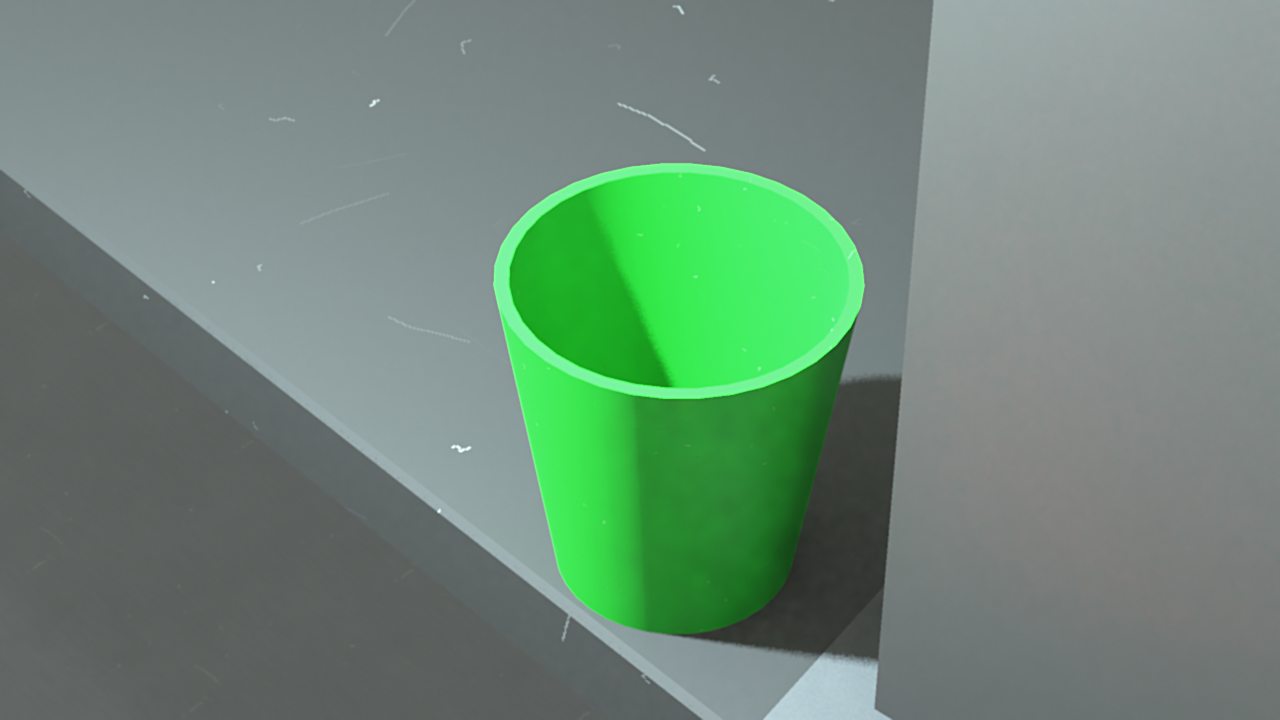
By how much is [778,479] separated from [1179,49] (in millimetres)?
175

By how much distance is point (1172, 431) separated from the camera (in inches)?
21.29

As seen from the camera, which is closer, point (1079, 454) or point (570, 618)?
point (1079, 454)

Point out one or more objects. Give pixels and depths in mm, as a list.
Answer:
- cup (677,313): 682 mm

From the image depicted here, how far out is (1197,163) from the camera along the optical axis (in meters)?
0.503

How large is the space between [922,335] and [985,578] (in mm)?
58

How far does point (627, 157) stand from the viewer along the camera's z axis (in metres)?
0.804

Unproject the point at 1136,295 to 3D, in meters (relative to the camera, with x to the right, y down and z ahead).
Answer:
(0.090, -0.012, 0.529)

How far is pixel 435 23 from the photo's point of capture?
0.853 meters

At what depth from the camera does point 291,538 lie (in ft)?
6.602

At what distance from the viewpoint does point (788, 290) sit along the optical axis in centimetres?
66.5

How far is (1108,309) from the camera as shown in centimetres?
53.6

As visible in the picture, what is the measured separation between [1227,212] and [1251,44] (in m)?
0.035

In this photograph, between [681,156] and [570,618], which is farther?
[681,156]

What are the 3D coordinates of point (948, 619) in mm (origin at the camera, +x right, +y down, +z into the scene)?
(65, 55, 615)

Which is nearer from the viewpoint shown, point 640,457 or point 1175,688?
point 1175,688

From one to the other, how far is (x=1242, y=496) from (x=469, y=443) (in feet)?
0.773

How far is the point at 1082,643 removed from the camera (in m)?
0.589
